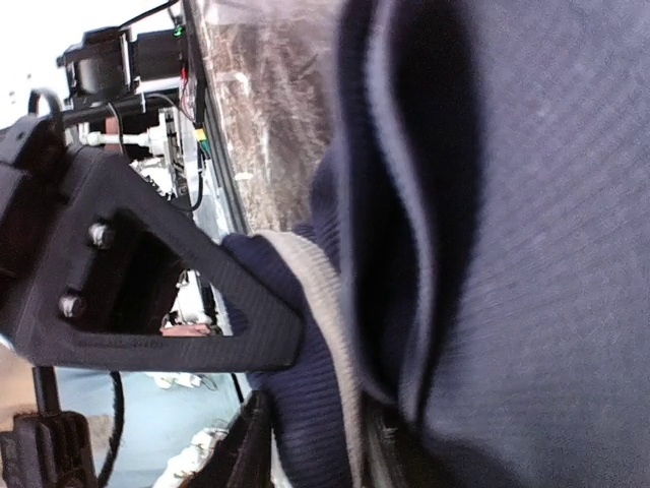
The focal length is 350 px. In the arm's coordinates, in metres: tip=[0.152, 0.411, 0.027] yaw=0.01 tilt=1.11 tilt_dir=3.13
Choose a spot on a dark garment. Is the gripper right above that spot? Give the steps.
Dark garment: at (481, 190)
Spot straight below the gripper: (382, 393)
Gap right in the picture ≈ 0.023 m
Gap up in the picture ≈ 0.072 m
Picture right, in the arm's axes = (cos(yaw), sin(yaw)) = (cos(0.01), sin(0.01)) = (1.000, 0.010)
Picture up, in the arm's axes = (-sin(yaw), cos(yaw)) = (-0.010, 1.000)
Move = gap right × picture right + gap up × picture up = 0.023 × (1.000, 0.010) + 0.072 × (-0.010, 1.000) = (0.022, 0.072) m
Goal = tip + move = (0.152, 0.411) + (0.022, 0.072) = (0.174, 0.483) m
Length of the move = √(0.022² + 0.072²) = 0.075 m
Lined up (within 0.02 m)? 0.075 ≥ 0.02, so no
